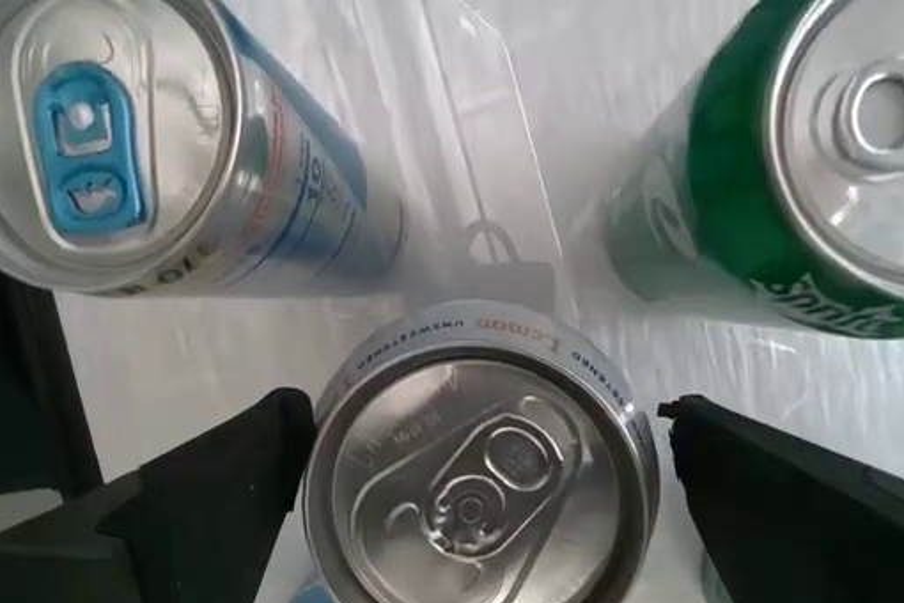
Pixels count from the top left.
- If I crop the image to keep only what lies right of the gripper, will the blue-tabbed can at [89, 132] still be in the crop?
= no
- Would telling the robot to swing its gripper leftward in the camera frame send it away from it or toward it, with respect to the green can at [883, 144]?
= away from it
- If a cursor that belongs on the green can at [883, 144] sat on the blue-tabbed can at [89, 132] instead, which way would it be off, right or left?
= left
